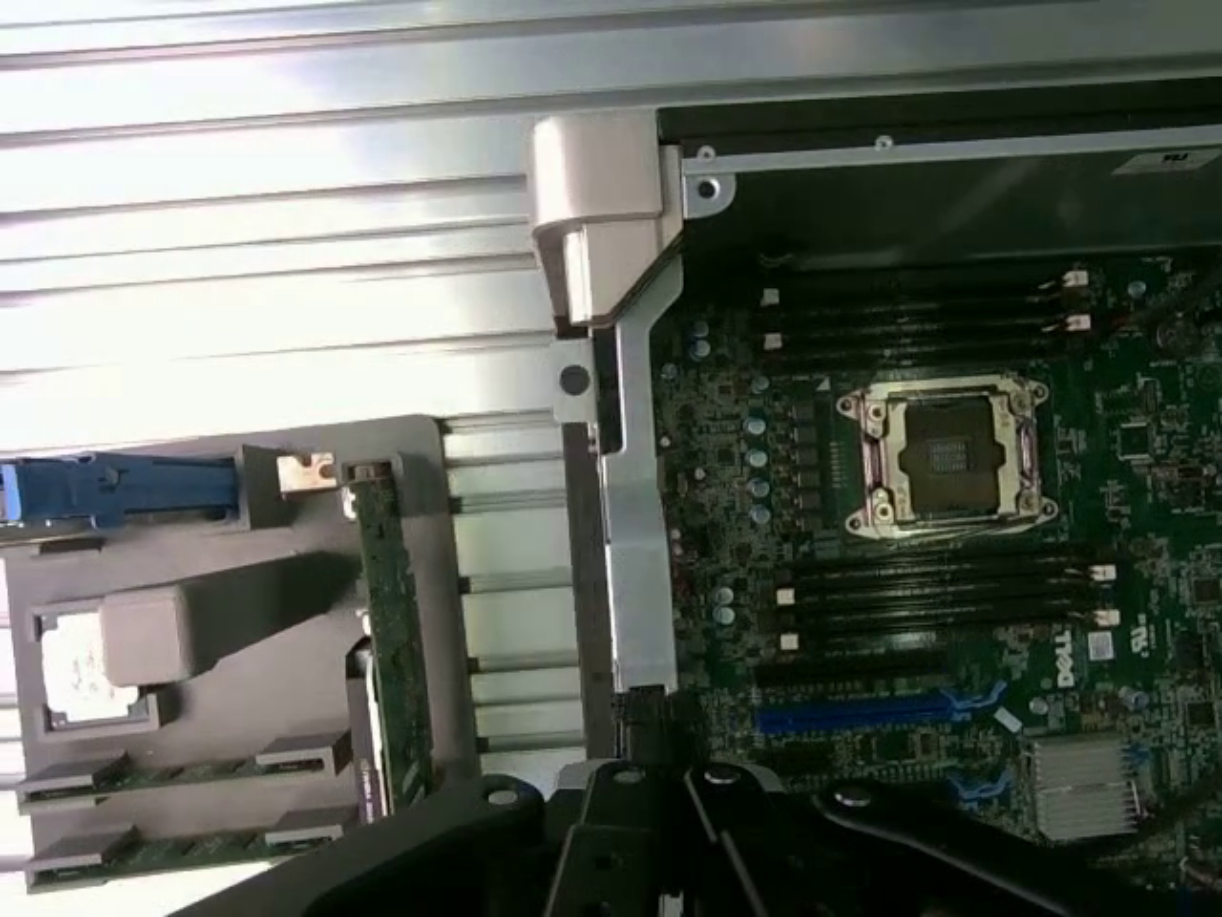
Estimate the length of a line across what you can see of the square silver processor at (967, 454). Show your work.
True size: about 8.2 cm
Endpoints: (863, 462), (1035, 450)
Size in the image = sqrt((1035 - 863)^2 + (462 - 450)^2) = 172 px
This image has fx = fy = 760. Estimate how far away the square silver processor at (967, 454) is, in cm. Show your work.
Distance from the camera = focal length * true size / size in the image = 760 * 8.2 / 172 = 36.2 cm
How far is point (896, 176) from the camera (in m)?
0.23
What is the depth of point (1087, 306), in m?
0.35
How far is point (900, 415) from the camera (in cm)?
35.1
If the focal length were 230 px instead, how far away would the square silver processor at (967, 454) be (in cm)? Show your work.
Distance from the camera = focal length * true size / size in the image = 230 * 8.2 / 172 = 11.0 cm
